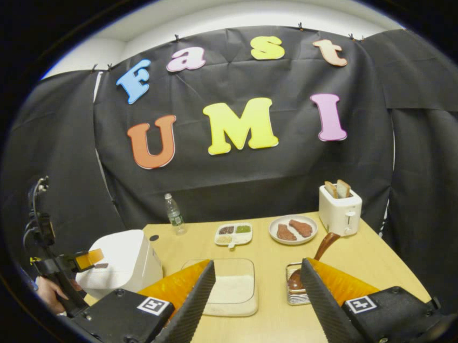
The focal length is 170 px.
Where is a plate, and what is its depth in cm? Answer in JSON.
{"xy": [300, 218], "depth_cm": 73.6}
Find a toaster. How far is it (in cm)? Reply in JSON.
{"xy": [339, 210], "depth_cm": 54.2}
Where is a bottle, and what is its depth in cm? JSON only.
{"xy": [171, 204], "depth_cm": 69.9}
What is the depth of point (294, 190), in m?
0.864
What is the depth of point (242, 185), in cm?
85.2
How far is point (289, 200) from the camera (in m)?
0.880
